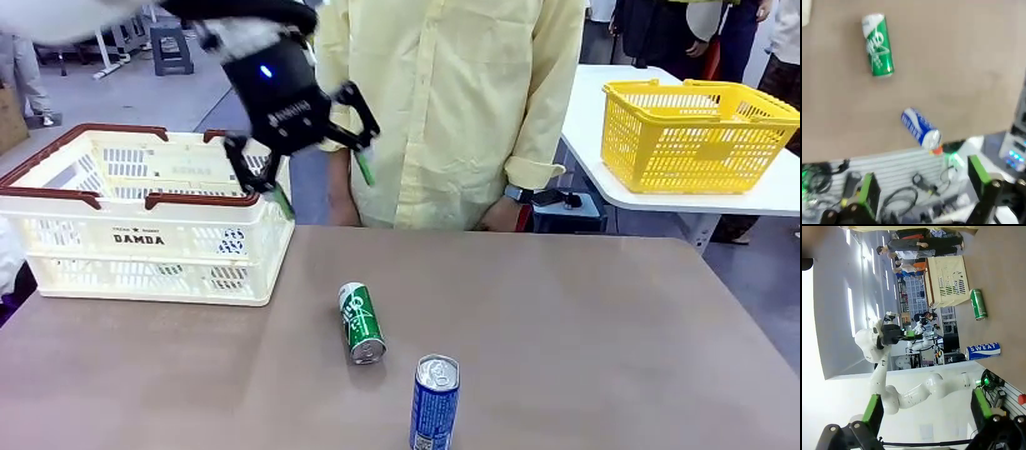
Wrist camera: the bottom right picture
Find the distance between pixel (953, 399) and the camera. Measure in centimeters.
214.6 cm
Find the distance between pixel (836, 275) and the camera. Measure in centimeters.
298.3 cm
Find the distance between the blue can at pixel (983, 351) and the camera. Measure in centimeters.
55.1 cm
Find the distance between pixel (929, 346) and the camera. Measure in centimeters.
358.9 cm
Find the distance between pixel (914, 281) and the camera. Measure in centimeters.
549.4 cm
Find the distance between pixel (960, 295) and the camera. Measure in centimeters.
81.8 cm
